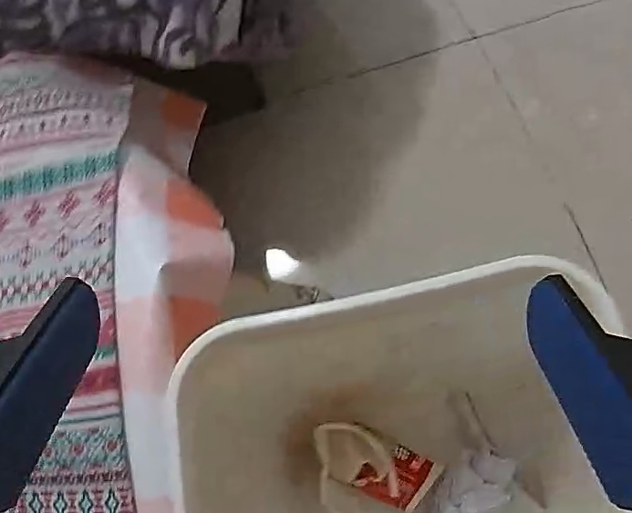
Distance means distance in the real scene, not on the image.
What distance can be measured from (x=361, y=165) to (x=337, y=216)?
0.066 metres

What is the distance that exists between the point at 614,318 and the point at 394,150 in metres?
0.415

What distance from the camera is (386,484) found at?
426 millimetres

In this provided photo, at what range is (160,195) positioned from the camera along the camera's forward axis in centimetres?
35.9

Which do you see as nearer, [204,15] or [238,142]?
[204,15]

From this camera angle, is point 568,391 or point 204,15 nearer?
point 568,391

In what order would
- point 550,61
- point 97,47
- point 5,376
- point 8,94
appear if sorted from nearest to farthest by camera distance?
point 5,376 → point 8,94 → point 97,47 → point 550,61

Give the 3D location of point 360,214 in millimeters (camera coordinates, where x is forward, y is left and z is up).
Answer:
(604, -48, 45)

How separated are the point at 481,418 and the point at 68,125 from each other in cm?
40.5

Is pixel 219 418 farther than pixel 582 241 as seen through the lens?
No

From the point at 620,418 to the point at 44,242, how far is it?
0.348 meters

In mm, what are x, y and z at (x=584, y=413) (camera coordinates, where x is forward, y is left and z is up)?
(90, -47, -30)

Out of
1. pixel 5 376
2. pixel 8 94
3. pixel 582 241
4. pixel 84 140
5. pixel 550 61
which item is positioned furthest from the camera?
pixel 550 61

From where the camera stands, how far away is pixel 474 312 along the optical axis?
0.287m

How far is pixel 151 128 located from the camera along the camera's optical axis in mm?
492

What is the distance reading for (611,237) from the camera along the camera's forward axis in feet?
1.717

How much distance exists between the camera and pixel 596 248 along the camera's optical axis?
0.524m

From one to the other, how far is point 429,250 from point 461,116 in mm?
168

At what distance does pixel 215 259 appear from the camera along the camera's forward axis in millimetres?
337

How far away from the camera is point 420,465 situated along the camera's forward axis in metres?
0.436

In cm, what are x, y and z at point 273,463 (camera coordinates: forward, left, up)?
(38.7, 3.0, -15.1)

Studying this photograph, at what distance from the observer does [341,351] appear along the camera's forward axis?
0.305 m

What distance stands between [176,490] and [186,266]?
13.0 centimetres
